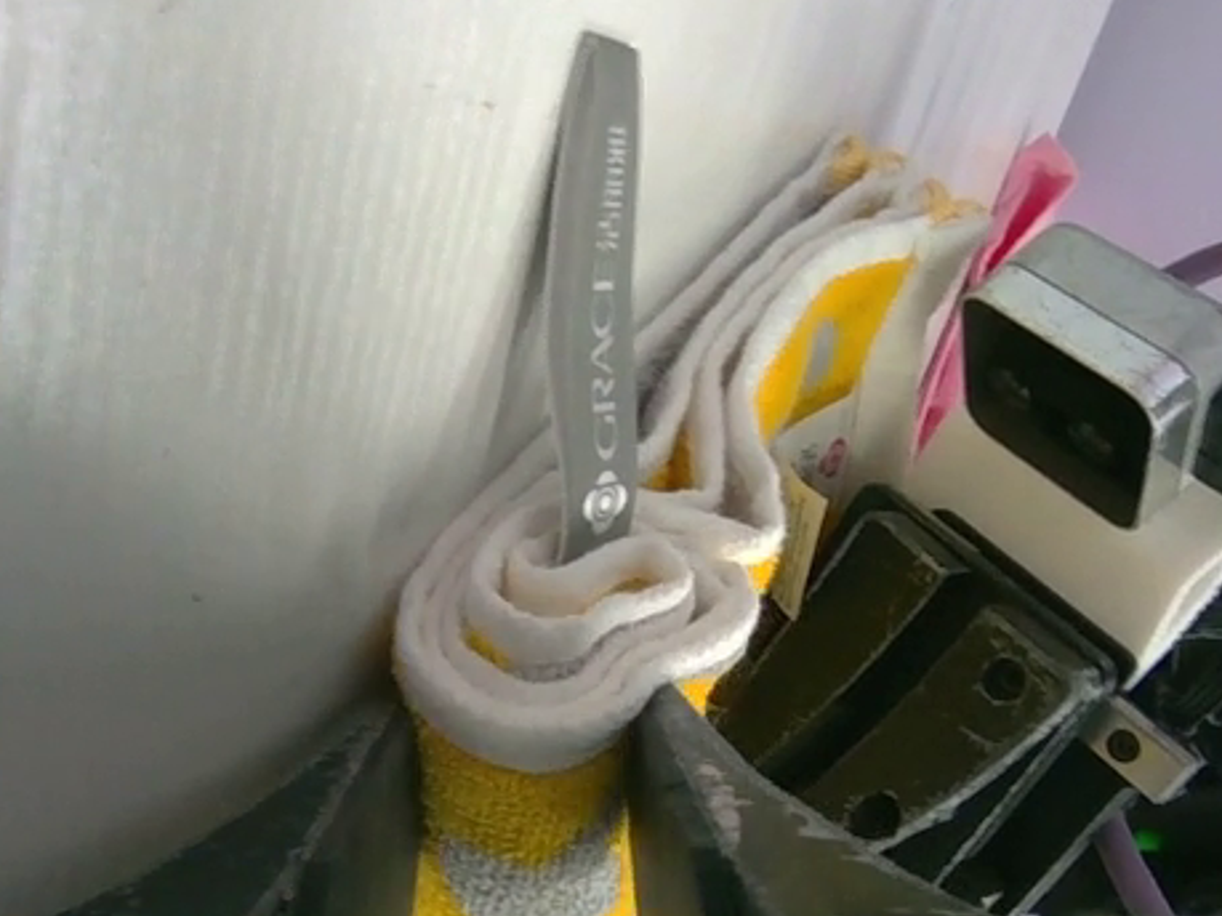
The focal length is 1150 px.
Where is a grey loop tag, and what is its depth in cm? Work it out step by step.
Location: (597, 280)
Edges: (589, 547), (593, 33)
Size in pixels = √((593 − 589)² + (547 − 33)²) = 514 px
Actual size ≈ 5.6 cm
Distance = focal length × actual size / size in pixels = 1150 × 5.6 / 514 = 12.5 cm
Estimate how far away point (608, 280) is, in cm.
13.2
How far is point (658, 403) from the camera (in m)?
0.16
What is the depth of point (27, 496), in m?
0.08
